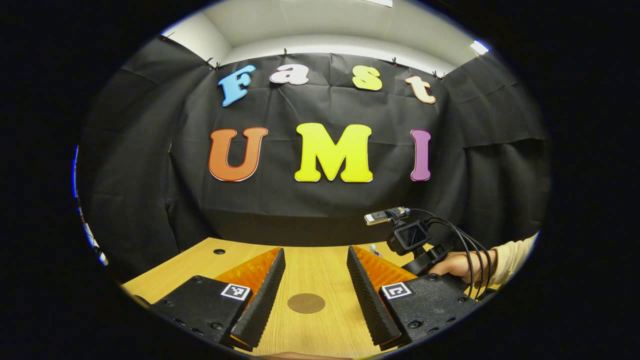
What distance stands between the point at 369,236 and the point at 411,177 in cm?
39.2

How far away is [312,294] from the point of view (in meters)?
0.332

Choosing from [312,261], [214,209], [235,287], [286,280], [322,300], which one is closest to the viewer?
[235,287]

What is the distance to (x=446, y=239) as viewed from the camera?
2.265 feet

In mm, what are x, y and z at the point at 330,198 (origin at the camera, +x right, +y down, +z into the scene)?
(58, 72, 679)

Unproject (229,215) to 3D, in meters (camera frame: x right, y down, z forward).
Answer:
(-0.390, 0.162, 0.627)

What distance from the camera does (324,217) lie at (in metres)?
0.674

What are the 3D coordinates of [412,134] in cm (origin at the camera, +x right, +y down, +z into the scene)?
(50.6, -30.0, 70.7)

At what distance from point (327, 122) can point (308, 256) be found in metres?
0.662

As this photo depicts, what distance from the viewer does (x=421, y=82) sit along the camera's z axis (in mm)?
722

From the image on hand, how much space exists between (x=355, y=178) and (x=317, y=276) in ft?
1.557

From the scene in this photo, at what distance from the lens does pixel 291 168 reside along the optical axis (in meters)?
0.677

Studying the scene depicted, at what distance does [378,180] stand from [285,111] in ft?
1.895

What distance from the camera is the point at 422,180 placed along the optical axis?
0.709 meters

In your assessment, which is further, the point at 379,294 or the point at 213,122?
the point at 213,122

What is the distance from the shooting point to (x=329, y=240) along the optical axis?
0.682 m

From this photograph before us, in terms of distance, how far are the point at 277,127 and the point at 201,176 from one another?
447 mm

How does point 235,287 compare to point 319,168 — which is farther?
point 319,168

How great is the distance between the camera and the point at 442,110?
0.702 m

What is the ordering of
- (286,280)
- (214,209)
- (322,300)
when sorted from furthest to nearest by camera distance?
(214,209) → (286,280) → (322,300)

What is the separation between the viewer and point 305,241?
0.672m

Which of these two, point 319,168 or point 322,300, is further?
point 319,168

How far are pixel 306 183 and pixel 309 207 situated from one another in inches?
4.68
